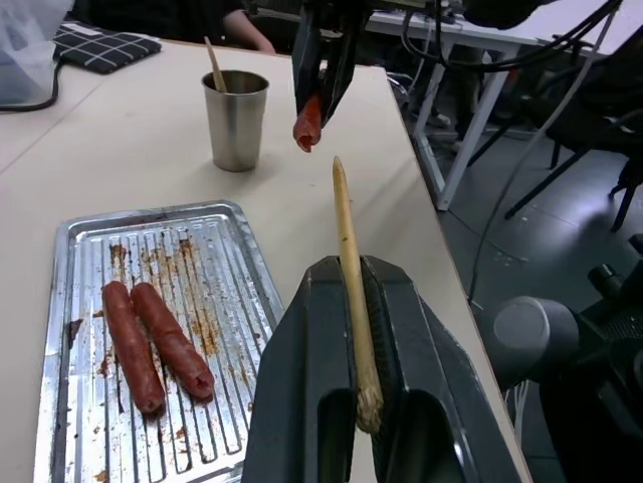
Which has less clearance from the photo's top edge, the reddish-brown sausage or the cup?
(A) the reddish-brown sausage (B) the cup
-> (B) the cup
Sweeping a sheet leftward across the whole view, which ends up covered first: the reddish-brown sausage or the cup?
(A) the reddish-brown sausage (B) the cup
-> (B) the cup
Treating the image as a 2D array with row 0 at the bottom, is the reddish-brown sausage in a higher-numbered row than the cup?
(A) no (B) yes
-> (A) no
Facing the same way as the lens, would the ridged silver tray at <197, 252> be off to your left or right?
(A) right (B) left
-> (B) left
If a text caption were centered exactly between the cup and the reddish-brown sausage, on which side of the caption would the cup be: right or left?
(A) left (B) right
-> (B) right
